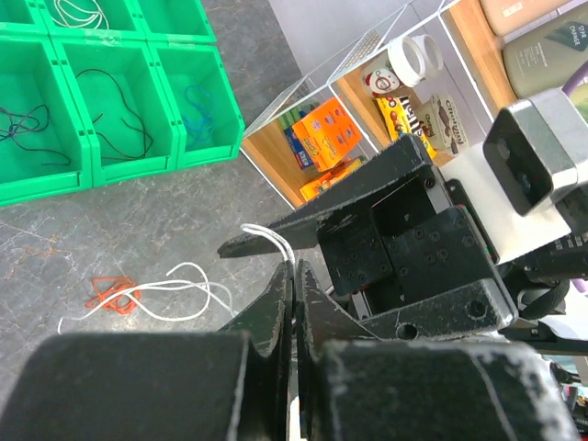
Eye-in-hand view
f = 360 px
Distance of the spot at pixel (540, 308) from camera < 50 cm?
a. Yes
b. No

a

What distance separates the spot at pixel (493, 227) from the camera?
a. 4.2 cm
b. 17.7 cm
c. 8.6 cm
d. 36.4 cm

b

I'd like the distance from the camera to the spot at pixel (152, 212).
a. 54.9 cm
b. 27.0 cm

a

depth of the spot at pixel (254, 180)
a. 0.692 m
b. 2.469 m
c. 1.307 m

a

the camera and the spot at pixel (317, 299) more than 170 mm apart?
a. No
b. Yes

a

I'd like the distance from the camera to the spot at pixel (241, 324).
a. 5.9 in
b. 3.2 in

b

